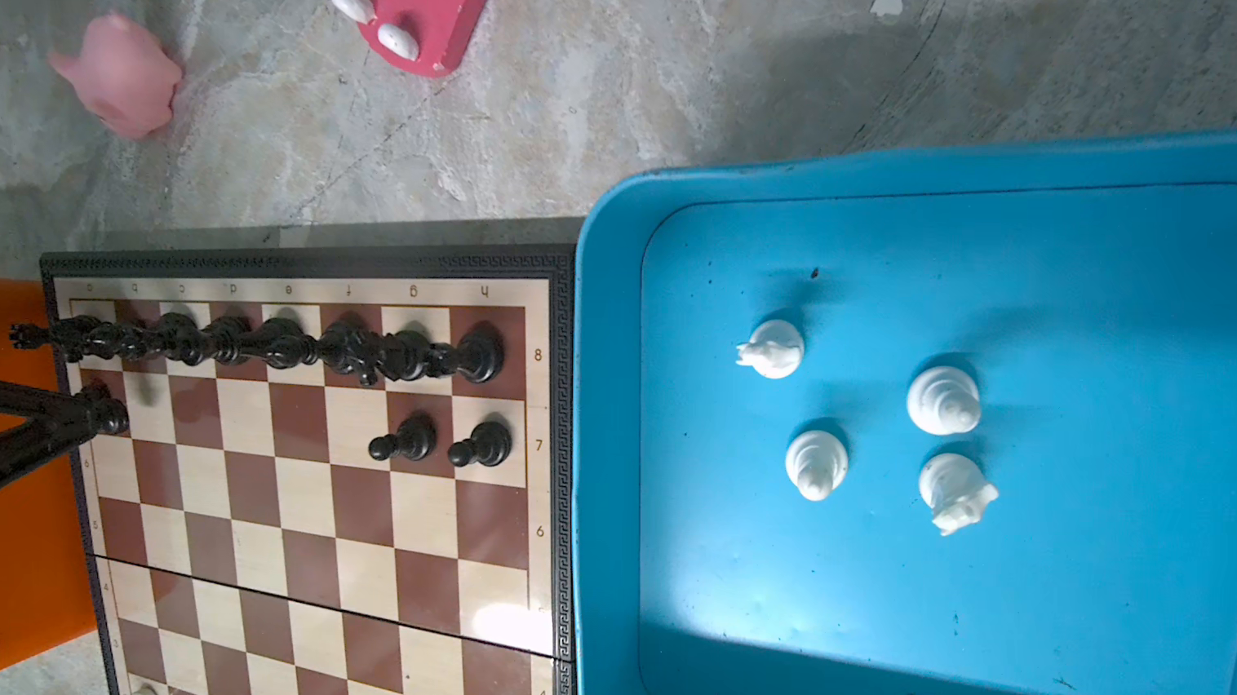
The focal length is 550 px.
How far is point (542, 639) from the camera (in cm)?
21.3
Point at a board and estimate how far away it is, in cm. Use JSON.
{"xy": [317, 582], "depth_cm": 24.4}
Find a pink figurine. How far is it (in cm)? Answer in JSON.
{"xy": [121, 75], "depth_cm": 22.6}
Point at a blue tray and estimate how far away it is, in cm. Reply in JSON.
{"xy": [1160, 630], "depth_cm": 16.3}
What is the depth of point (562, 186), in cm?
20.2
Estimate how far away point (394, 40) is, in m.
0.189
